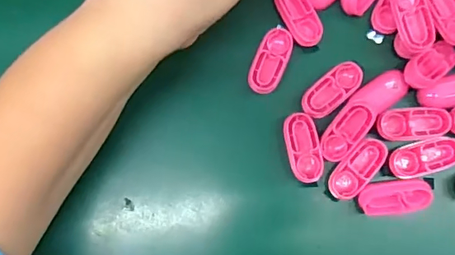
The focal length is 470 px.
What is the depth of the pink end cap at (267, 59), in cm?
23.6
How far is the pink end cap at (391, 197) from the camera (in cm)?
22.6
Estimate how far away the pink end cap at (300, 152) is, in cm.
23.0
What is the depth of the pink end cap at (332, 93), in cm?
23.2
